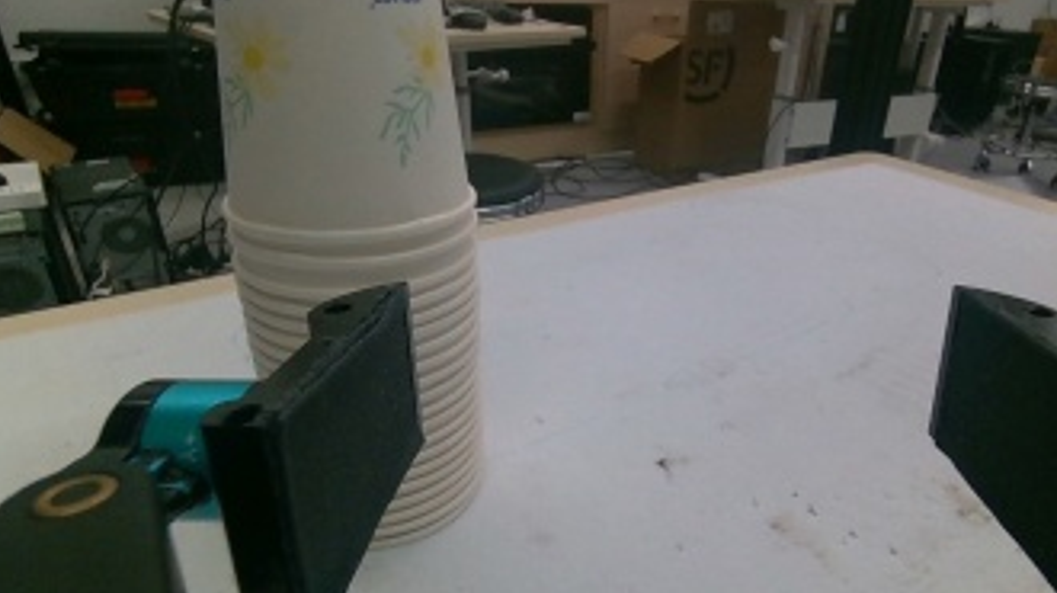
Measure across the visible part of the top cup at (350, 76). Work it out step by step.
True size ≈ 5.7 cm
Opposite edges: (223, 86), (450, 69)
Size in pixels = √((450 − 223)² + (86 − 69)²) = 228 px
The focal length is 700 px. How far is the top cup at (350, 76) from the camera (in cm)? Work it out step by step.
Depth = focal length × true size / size in pixels = 700 × 5.7 / 228 = 17.5 cm
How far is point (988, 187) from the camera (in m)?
0.67
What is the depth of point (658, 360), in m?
0.35
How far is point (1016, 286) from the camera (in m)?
0.45
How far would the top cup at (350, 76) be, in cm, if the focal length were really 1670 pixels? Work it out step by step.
Depth = focal length × true size / size in pixels = 1670 × 5.7 / 228 = 41.8 cm
